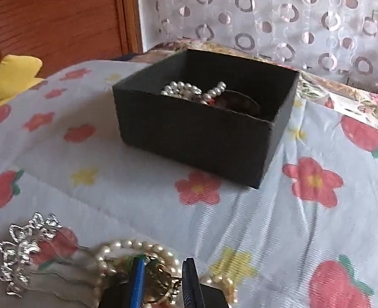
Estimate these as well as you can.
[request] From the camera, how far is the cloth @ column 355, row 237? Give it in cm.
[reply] The camera is 15.4 cm from the cloth @ column 355, row 237.
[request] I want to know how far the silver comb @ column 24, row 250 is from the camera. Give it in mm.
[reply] I'd estimate 132 mm.
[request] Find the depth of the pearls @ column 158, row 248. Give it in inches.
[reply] Somewhere near 5.7 in.
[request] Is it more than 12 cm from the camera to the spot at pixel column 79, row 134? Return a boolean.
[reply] true
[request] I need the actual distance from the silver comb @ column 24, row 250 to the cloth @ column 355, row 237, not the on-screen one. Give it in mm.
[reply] ~226 mm
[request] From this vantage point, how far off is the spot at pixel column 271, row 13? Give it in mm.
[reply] It's 1678 mm away.
